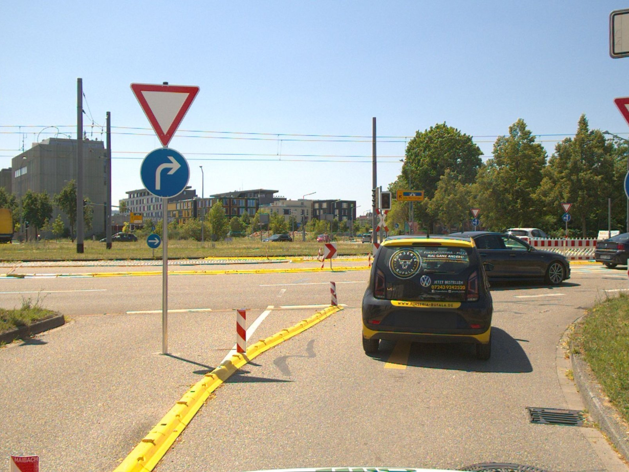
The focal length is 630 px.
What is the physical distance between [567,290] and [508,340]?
27.2ft

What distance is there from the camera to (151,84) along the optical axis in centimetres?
848

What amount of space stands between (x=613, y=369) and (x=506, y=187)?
63494 mm

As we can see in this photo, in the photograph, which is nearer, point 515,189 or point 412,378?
point 412,378

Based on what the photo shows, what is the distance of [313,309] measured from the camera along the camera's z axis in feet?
41.1

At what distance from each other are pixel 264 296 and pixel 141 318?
4.02 meters

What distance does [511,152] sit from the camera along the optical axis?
223 feet

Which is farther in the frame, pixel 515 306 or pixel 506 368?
pixel 515 306

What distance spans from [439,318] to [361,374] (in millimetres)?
1106

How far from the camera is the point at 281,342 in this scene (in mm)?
8781

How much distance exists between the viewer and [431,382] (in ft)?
22.3

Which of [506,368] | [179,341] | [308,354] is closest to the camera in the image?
[506,368]

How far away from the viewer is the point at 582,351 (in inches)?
283

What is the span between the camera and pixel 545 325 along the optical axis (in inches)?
418

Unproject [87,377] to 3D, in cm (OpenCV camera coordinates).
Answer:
(-239, 142, 676)

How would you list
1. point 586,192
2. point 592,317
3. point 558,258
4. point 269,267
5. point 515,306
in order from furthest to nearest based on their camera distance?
point 586,192 > point 558,258 > point 269,267 > point 515,306 > point 592,317

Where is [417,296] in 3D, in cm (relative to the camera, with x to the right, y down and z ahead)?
(121, 68, 744)

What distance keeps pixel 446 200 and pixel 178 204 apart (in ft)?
227

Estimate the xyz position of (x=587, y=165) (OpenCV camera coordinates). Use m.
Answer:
(26.08, -6.40, 59.99)

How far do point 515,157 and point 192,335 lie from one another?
64.3 m

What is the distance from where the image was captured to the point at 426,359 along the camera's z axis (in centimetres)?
775

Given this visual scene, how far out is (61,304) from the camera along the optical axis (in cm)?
1328

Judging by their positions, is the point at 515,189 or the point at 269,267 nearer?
the point at 269,267
